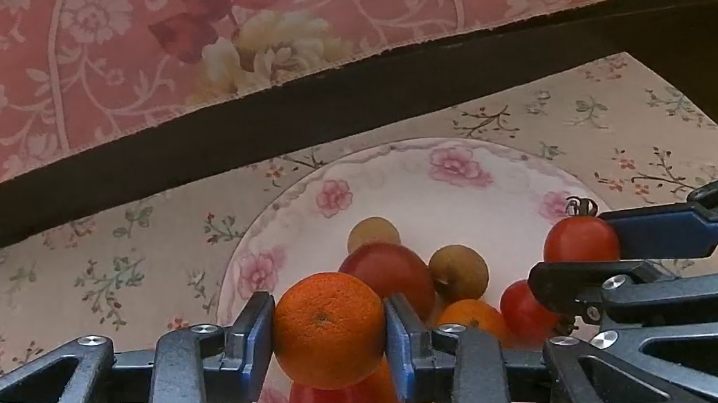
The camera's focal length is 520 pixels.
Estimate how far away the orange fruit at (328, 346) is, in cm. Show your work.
Real size ≈ 3.3 cm
Opposite edges: (328, 272), (328, 388)
Size in the image = 388 − 272 = 116 px
Distance = focal length × real size / size in the image = 520 × 3.3 / 116 = 14.8 cm
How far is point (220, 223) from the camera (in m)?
0.296
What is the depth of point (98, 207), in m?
0.313
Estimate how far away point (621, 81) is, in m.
0.321
